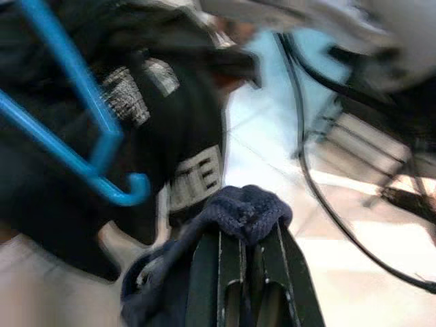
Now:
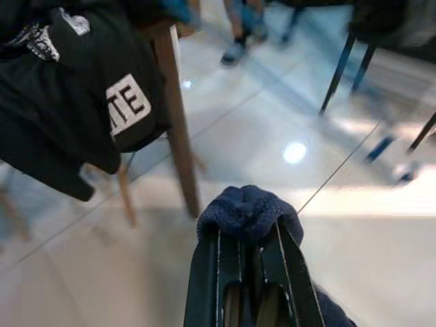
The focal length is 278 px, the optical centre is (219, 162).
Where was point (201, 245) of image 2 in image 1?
on the gripper
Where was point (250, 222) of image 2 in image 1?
on the gripper
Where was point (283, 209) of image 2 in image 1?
on the gripper
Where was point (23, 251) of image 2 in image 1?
out of view
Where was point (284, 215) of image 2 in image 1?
on the gripper
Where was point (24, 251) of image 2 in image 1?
out of view
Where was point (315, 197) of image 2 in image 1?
hidden
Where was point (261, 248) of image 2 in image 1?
on the gripper
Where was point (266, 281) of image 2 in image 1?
on the gripper
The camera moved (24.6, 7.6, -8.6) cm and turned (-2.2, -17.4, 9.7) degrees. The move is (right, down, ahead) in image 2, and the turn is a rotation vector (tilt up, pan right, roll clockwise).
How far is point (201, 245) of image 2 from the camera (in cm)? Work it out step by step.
In image 1: it moves with the camera, so can't triangulate
Estimated depth ~ 7.9 cm
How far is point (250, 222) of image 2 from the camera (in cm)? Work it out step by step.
In image 1: it moves with the camera, so can't triangulate
Estimated depth ~ 8.0 cm
